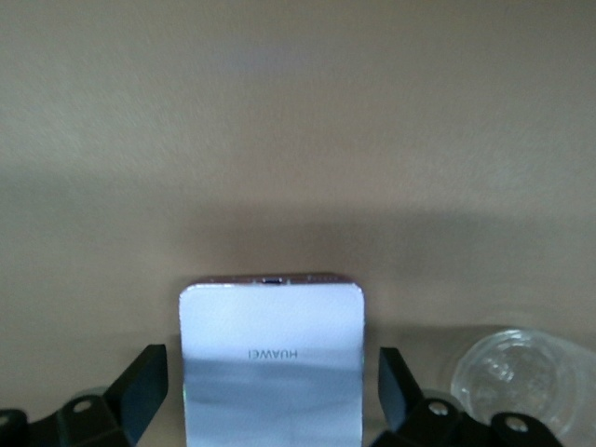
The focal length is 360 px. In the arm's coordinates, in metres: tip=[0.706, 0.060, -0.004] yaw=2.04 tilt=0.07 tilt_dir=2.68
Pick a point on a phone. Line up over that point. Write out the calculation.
Phone: pixel (271, 364)
Going straight down, the gripper lands at: (276, 356)
Offset right in the image ≈ -0.003 m
Offset up in the image ≈ 0.006 m, after correcting for the viewing angle (in raw pixels, the point is below the landing spot)
Image right, in the arm's axes = (cos(yaw), sin(yaw)) = (cos(2.04), sin(2.04)) = (-0.452, 0.892)
Image up, in the arm's axes = (-sin(yaw), cos(yaw)) = (-0.892, -0.452)
Move = offset right * image right + offset up * image up = -0.003 * (-0.452, 0.892) + 0.006 * (-0.892, -0.452) = (-0.004, -0.005) m
New position = tip + move = (0.706, 0.060) + (-0.004, -0.005) = (0.702, 0.055) m
Length of the move = sqrt((-0.004)^2 + (-0.005)^2) = 0.006 m
Lined up before moving (within 0.02 m)? 0.006 < 0.02, so yes
